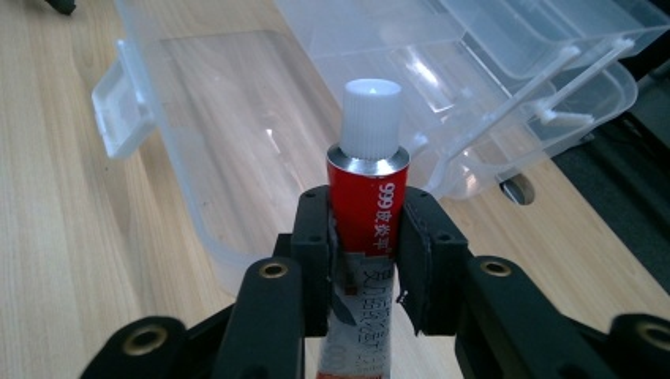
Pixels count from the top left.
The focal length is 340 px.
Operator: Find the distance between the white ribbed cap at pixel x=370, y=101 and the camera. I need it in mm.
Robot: 80 millimetres
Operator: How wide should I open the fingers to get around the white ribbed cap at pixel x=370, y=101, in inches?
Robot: 0.5 inches
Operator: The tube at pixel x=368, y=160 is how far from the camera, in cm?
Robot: 8.6 centimetres
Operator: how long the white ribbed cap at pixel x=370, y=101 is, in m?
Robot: 0.019 metres
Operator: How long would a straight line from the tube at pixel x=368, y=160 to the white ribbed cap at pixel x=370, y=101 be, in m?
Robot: 0.014 metres
